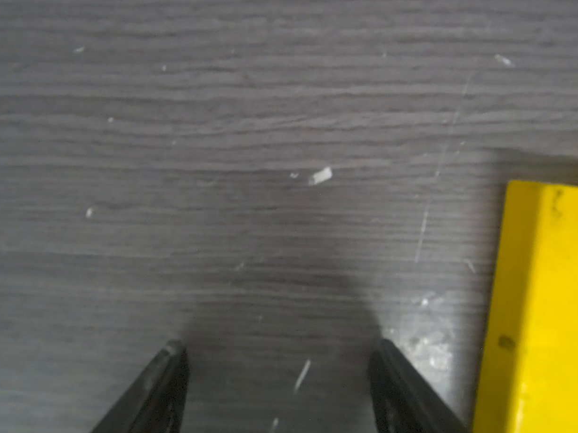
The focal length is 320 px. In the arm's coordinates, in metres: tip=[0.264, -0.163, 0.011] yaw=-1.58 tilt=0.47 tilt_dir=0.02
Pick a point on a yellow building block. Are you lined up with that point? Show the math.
Yellow building block: pixel (576, 259)
Going straight down, the gripper lands at: (269, 359)
Gap right in the image: about 0.076 m
Gap up in the image: about 0.032 m
Image right, in the arm's axes = (cos(yaw), sin(yaw)) = (cos(-1.58), sin(-1.58)) = (-0.009, -1.000)
Image up, in the arm's axes = (-sin(yaw), cos(yaw)) = (1.000, -0.009)
Move = gap right * image right + gap up * image up = 0.076 * (-0.009, -1.000) + 0.032 * (1.000, -0.009) = (0.031, -0.076) m
Target = tip + move = (0.264, -0.163) + (0.031, -0.076) = (0.295, -0.239) m
Length of the move = sqrt(0.031^2 + (-0.076)^2) = 0.082 m
Lined up (within 0.02 m)? 0.082 >= 0.02, so no
